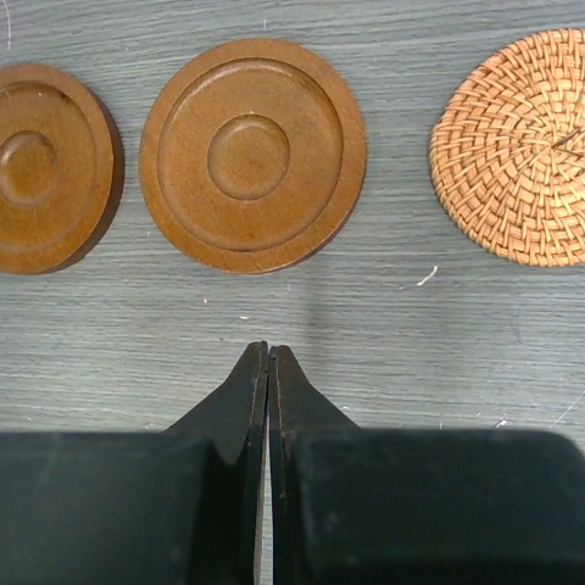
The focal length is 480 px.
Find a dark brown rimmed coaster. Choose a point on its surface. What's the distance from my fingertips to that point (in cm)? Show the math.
Where the fingertips would meet: at (267, 355), depth ≈ 14.9 cm
Dark brown rimmed coaster: at (31, 159), depth ≈ 25.3 cm
Ahead = object depth - fingertip depth = 25.3 - 14.9 = 10.4 cm
Right of the fingertips ≈ -12.8 cm
Down from the fingertips ≈ -9.2 cm
Straight-line distance = √(ahead² + right² + down²) = √(10.4² + (-12.8)² + (-9.2)²) = 18.9 cm
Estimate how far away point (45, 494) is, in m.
0.031
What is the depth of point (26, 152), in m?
0.254
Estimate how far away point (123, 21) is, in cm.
24.6
